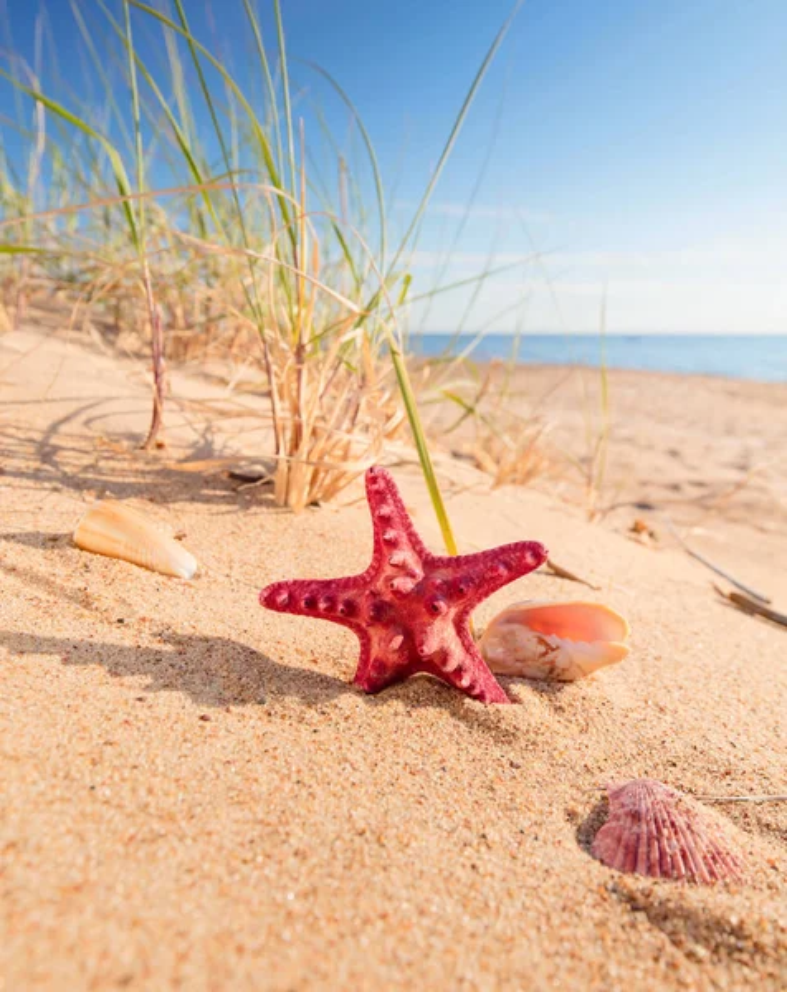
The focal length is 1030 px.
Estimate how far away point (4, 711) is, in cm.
30.5
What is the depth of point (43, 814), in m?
0.270
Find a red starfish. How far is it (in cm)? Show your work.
Pixel: (412, 600)
Edge pixels: (267, 587), (531, 571)
Apparent span = √((531 - 267)² + (587 - 571)²) = 264 px
Actual span ≈ 8.8 cm
Distance from the camera = focal length · actual span / apparent span = 1030 · 8.8 / 264 = 34.3 cm
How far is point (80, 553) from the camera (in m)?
0.414
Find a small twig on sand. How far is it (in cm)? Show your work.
Pixel: (713, 566)
Edge pixels: (663, 518), (767, 602)
Apparent span = √((767 - 663)² + (602 - 518)²) = 134 px
Actual span ≈ 7.4 cm
Distance from the camera = focal length · actual span / apparent span = 1030 · 7.4 / 134 = 56.9 cm
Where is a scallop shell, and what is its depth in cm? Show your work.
Pixel: (663, 835)
Edge pixels: (610, 814), (741, 867)
Apparent span = √((741 - 610)² + (867 - 814)²) = 141 px
Actual span ≈ 4.1 cm
Distance from the camera = focal length · actual span / apparent span = 1030 · 4.1 / 141 = 30.0 cm
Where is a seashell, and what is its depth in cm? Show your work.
Pixel: (554, 640)
Edge pixels: (478, 645), (627, 635)
Apparent span = √((627 - 478)² + (645 - 635)²) = 149 px
Actual span ≈ 5.6 cm
Distance from the camera = focal length · actual span / apparent span = 1030 · 5.6 / 149 = 38.7 cm
